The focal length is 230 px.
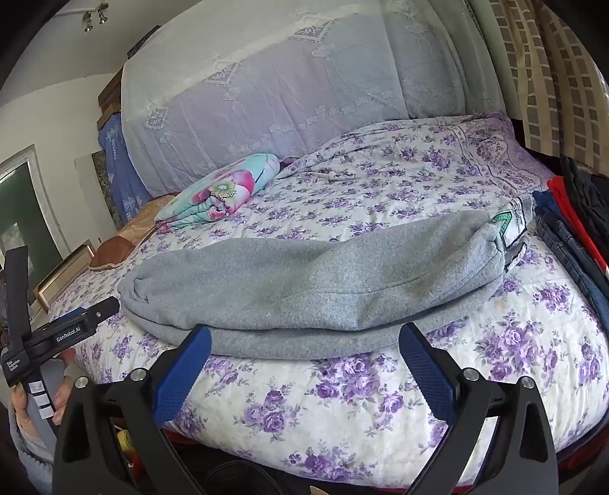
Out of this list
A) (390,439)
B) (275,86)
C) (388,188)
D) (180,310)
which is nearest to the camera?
(390,439)

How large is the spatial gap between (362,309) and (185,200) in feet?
2.633

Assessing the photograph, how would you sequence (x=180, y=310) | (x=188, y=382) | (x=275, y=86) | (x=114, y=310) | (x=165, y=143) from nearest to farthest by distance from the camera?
(x=188, y=382)
(x=114, y=310)
(x=180, y=310)
(x=275, y=86)
(x=165, y=143)

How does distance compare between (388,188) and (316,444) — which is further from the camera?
(388,188)

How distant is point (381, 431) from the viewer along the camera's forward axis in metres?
0.141

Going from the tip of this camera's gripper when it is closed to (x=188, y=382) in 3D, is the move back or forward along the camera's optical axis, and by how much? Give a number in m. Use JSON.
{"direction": "back", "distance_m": 0.048}

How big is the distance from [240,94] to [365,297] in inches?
40.88

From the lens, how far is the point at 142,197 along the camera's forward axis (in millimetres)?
1295

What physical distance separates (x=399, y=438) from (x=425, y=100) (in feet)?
3.163

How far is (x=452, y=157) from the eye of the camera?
58.0 centimetres

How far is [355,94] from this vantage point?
2.327ft

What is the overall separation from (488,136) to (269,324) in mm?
860

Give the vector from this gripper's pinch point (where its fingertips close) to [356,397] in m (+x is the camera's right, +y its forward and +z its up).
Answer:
(0.042, 0.045, -0.082)

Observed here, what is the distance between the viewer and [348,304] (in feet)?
0.752

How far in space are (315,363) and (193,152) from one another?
119.8cm

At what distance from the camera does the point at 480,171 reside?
50.9 centimetres

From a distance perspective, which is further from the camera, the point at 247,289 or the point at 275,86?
the point at 275,86

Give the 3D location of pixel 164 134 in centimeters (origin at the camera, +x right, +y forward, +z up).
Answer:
(-76.3, 96.1, 67.5)

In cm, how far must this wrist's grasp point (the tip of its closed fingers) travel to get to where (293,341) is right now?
10.3

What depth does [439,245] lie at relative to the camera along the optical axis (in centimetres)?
21.4

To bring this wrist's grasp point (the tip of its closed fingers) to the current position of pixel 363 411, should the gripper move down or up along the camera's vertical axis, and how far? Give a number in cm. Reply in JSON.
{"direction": "down", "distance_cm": 8.9}

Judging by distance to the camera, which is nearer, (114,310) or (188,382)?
(188,382)

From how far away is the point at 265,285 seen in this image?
0.331 meters

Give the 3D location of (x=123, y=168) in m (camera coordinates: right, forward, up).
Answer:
(-1.337, 1.233, 0.669)

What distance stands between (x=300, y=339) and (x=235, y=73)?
1109 millimetres

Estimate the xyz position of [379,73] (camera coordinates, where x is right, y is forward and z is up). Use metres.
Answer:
(0.268, 0.628, 0.683)

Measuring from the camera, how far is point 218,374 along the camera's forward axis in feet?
0.738
